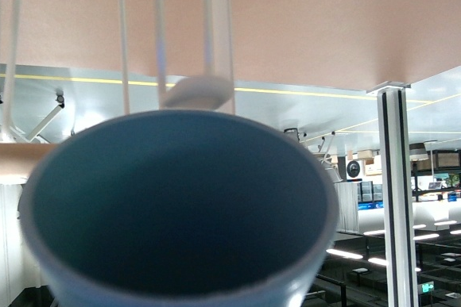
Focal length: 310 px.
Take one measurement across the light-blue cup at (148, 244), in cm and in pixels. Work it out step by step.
Physical span ≈ 8.4 cm
Edge pixels: (28, 244), (330, 244)
Span in the image = 330 − 28 = 302 px
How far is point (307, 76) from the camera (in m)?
0.523
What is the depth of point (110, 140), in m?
0.125
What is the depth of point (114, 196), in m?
0.138
